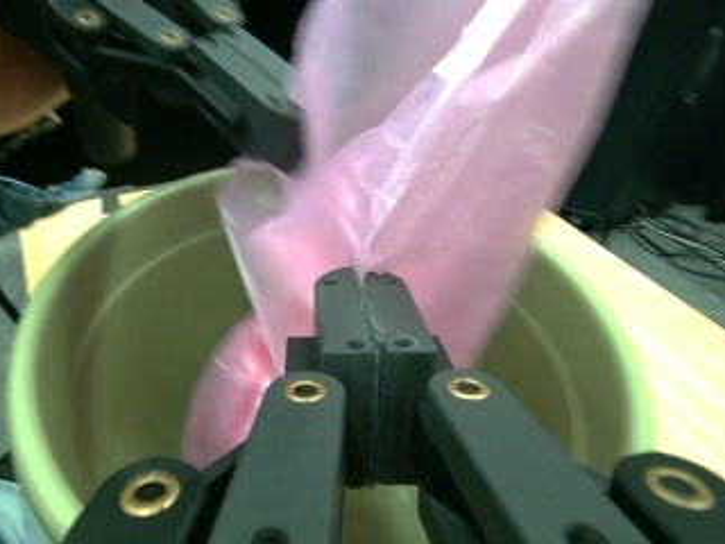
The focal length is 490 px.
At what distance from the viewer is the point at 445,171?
0.381 ft

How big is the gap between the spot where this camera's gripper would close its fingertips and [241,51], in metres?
0.085

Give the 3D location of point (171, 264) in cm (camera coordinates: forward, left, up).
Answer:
(23.3, 9.4, 0.4)

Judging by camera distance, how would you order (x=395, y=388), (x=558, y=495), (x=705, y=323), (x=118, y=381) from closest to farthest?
1. (x=558, y=495)
2. (x=395, y=388)
3. (x=118, y=381)
4. (x=705, y=323)

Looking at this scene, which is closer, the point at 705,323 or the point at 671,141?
the point at 705,323

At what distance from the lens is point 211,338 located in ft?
0.869

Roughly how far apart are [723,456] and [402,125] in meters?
0.430

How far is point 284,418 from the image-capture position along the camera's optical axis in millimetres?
63

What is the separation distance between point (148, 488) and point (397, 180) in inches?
3.23

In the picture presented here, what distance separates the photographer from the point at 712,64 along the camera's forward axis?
4.673 feet

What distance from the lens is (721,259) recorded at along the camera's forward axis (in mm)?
1861

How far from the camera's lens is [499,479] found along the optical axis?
0.182ft

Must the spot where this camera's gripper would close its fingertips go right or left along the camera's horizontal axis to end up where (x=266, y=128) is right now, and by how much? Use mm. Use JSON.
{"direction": "left", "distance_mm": 22}

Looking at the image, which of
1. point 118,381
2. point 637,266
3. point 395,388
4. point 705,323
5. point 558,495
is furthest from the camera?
point 637,266

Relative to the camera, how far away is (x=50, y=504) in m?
0.112

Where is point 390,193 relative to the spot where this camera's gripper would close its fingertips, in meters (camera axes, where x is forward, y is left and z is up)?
(0.003, -0.009, 0.025)

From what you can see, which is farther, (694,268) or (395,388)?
(694,268)

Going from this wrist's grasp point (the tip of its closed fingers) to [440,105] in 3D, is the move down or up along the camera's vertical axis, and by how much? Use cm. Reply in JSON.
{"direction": "up", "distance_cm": 4.2}

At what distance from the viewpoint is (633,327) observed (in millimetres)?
505

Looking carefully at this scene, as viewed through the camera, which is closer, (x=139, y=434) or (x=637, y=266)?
(x=139, y=434)

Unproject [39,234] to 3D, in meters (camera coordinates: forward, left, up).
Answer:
(0.500, 0.350, 0.041)

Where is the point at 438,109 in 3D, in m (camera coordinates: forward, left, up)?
(0.108, -0.016, 0.035)

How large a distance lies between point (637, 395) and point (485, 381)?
4.94 inches

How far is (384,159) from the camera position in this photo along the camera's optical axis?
4.58 inches

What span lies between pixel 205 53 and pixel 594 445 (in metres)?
0.181

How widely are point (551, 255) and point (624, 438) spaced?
0.084 m

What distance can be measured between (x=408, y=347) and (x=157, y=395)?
198 mm
